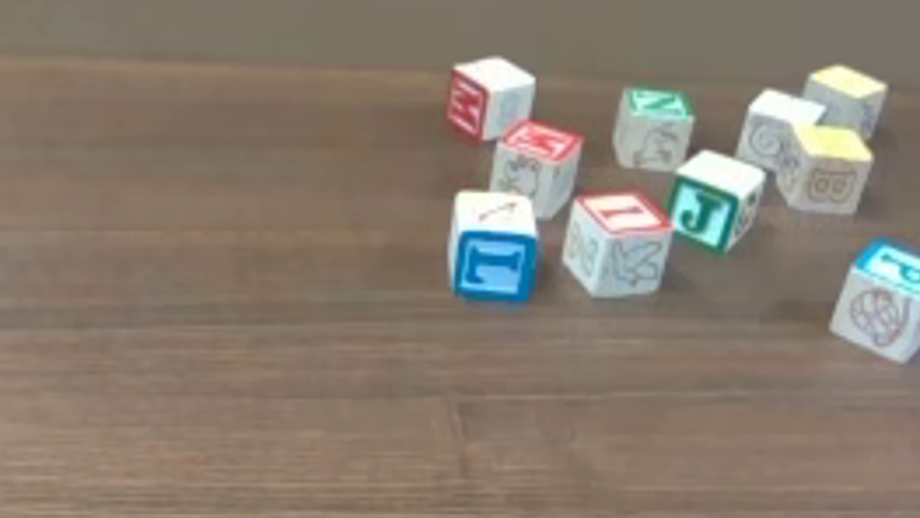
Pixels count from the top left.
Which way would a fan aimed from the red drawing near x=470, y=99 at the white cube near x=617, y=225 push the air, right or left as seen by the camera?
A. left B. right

B

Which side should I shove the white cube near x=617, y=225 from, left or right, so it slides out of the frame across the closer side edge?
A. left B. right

A

